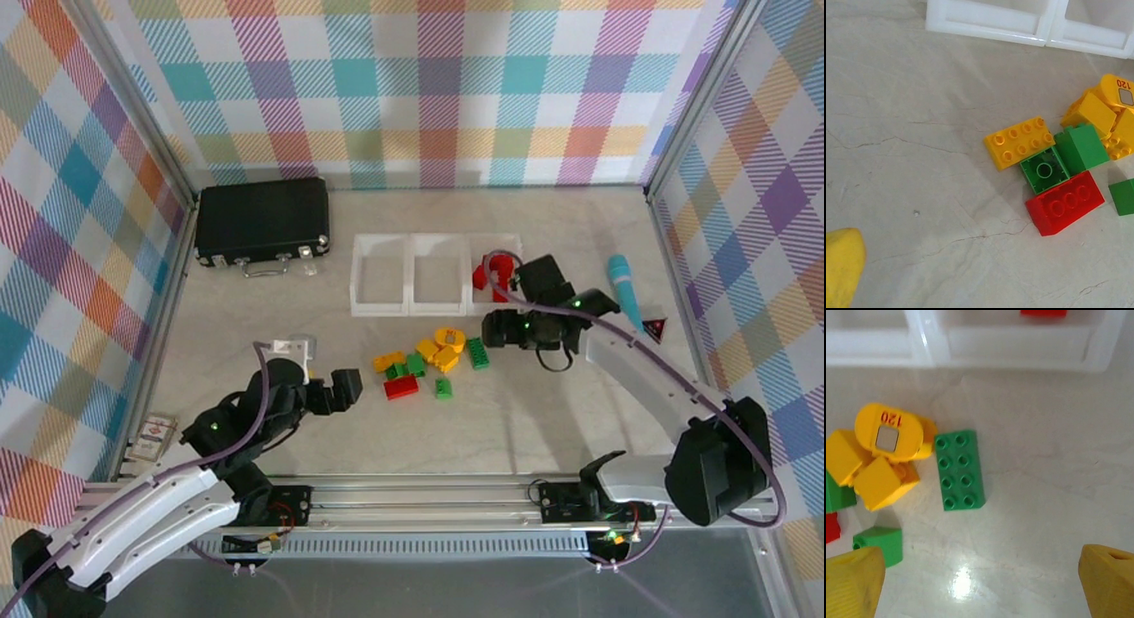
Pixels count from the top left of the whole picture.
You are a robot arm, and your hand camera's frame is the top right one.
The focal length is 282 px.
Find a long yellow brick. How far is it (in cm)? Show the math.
Pixel: (1019, 141)
Edges: (1012, 125), (1026, 157)
Size in pixels = sqrt((1026 - 1012)**2 + (157 - 125)**2) = 35 px
Physical size ~ 3.1 cm
Distance from the camera = focal length * physical size / size in pixels = 282 * 3.1 / 35 = 25.0 cm
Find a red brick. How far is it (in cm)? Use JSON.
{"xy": [1067, 202], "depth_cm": 23.4}
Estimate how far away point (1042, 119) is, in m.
0.266
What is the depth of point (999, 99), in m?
0.271
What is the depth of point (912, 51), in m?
0.252
